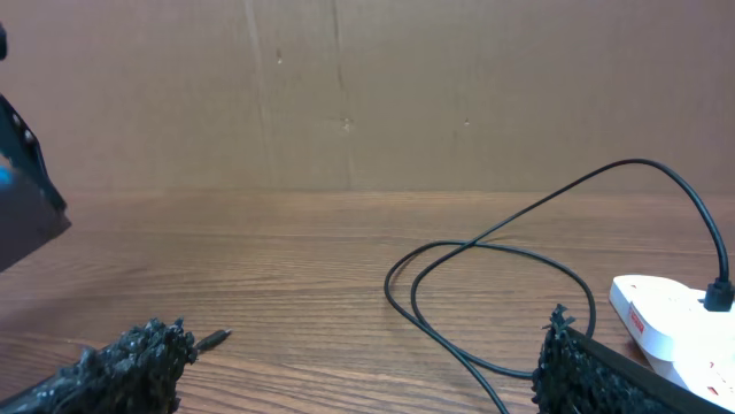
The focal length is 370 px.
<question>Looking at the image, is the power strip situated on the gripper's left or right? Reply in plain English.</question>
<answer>Confirmed: right.</answer>
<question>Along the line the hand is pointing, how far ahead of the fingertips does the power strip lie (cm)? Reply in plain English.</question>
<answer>Around 12.5 centimeters to go.</answer>
